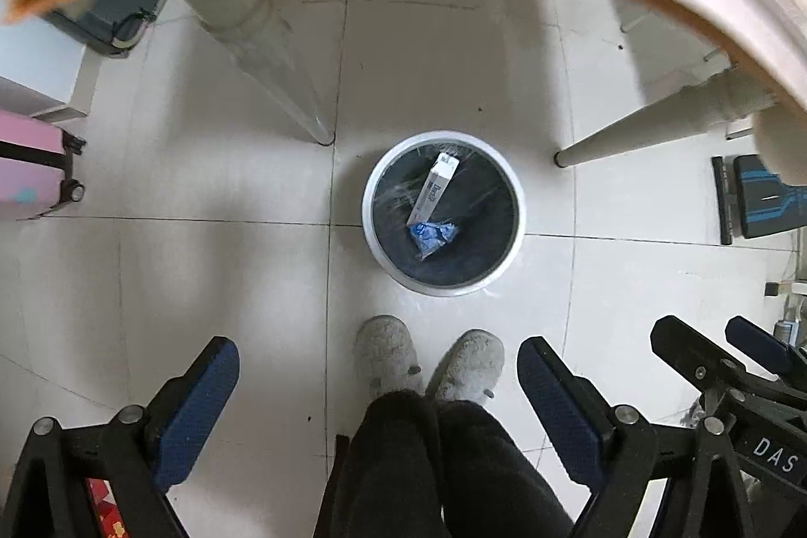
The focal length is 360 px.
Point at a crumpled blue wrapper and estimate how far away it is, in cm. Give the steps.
Position in the image: (434, 239)
Opposite edges: (414, 243), (454, 224)
Apparent size = √((454 - 414)² + (243 - 224)²) = 44 px
Physical size ≈ 8.5 cm
Distance from the camera = focal length × physical size / apparent size = 360 × 8.5 / 44 = 69.5 cm
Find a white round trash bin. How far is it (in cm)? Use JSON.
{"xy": [381, 243], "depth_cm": 51.3}
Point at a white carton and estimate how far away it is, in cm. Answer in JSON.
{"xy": [434, 188], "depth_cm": 56.9}
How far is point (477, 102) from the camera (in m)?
0.748
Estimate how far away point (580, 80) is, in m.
0.747
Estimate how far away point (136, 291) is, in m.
0.740
